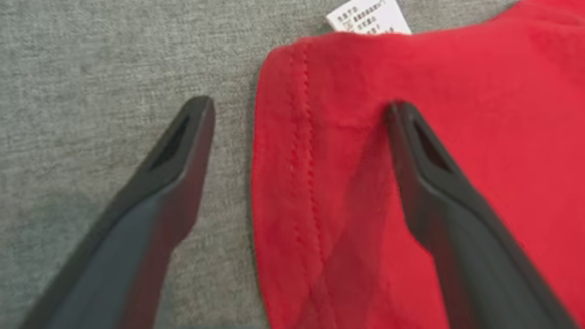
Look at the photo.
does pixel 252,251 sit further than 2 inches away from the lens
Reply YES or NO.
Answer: YES
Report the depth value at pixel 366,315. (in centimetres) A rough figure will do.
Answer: About 12 centimetres
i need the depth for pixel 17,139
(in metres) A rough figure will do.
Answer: About 0.10 metres
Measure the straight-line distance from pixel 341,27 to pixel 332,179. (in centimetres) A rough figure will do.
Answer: About 5 centimetres
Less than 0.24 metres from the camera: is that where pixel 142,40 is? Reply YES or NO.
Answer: YES
